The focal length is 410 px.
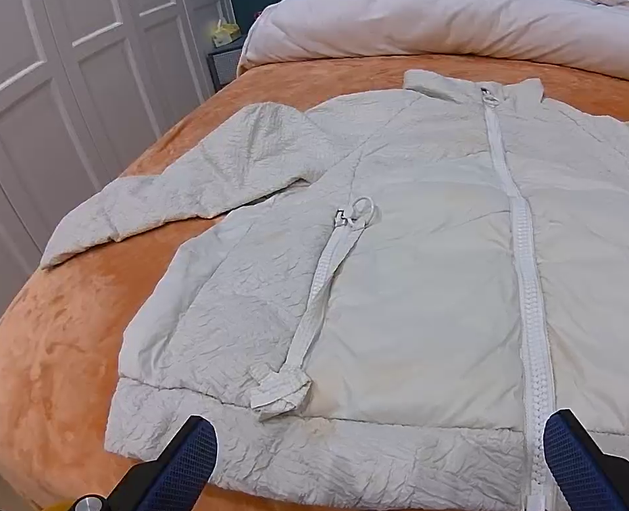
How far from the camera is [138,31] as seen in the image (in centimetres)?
139.4

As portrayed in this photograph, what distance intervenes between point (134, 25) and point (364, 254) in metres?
1.62

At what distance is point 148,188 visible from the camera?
550 mm

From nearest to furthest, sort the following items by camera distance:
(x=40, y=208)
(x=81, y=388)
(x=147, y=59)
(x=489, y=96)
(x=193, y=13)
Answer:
1. (x=81, y=388)
2. (x=489, y=96)
3. (x=40, y=208)
4. (x=147, y=59)
5. (x=193, y=13)

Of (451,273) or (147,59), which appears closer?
(451,273)

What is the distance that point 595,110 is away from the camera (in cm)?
58.0

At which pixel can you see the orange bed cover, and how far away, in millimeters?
[51,338], 381 millimeters

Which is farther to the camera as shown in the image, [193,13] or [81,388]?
[193,13]

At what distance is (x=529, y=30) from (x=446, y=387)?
0.98 m

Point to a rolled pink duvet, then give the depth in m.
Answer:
(512, 35), 0.833 m

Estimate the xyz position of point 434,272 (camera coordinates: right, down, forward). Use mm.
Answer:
(85, 12, 283)

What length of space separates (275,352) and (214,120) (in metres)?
0.67

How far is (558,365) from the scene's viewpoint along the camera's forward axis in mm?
199

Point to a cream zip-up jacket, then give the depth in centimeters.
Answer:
[447,285], 26.9 centimeters

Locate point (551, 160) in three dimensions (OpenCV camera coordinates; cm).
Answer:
(25.7, -11.3, 39.1)

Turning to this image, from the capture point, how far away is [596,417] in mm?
169

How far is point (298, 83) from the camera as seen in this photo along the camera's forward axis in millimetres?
897

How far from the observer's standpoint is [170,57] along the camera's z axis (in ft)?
5.34

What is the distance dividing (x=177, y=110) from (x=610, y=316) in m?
1.87

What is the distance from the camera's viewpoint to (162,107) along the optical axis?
1.61m
